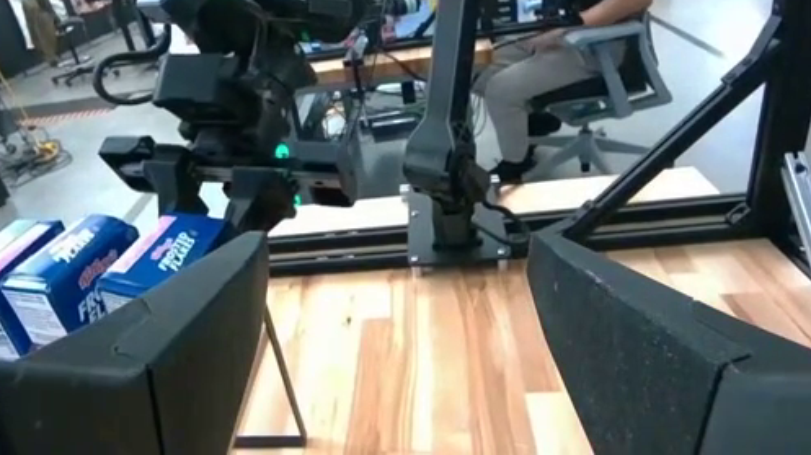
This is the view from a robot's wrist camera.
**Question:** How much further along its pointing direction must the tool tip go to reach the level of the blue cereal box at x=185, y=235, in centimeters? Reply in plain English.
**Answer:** To be level with the blue cereal box at x=185, y=235, the gripper must still advance 18.7 centimeters.

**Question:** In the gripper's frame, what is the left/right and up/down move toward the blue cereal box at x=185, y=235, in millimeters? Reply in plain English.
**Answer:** The alignment correction needed for the blue cereal box at x=185, y=235 in the gripper's own frame is 114 millimeters left and 92 millimeters down.

